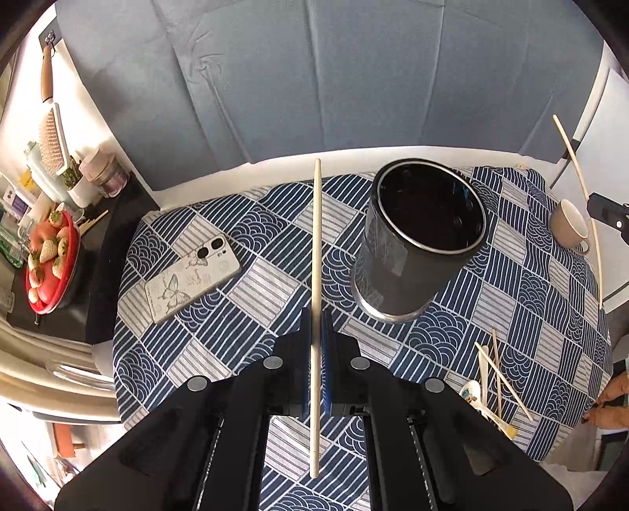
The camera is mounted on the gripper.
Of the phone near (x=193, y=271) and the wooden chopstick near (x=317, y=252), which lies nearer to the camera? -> The wooden chopstick.
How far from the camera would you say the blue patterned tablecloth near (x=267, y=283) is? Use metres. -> ~0.318 m.
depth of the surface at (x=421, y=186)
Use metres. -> ~0.216 m.
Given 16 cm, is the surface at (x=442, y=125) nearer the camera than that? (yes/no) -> No.
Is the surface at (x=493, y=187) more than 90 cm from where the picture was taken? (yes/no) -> No.
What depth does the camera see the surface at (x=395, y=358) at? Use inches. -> ~10.3 in.
